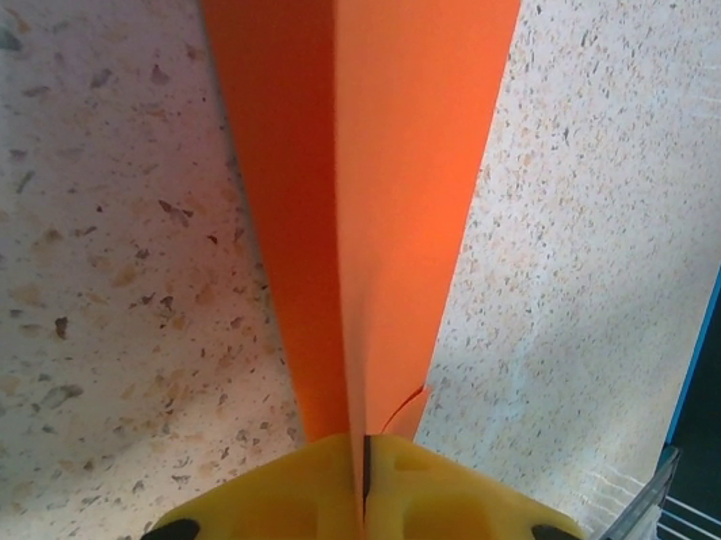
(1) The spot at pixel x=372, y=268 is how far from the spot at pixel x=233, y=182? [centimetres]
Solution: 4.0 cm
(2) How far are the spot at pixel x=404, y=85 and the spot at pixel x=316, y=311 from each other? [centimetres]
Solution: 5.3 cm
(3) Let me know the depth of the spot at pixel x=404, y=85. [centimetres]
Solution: 11.6 cm
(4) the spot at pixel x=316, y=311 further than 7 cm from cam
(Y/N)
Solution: Y
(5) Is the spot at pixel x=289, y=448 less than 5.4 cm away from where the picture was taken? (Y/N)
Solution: N
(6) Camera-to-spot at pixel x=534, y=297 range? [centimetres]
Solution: 21.0 cm
